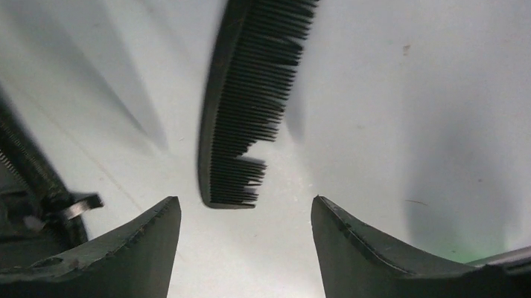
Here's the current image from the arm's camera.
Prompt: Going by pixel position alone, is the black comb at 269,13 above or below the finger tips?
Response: Above.

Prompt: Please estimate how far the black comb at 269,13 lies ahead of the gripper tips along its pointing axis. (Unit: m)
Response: 0.042 m.

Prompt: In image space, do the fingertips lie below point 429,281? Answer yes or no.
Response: No.

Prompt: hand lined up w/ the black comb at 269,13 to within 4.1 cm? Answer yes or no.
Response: No.

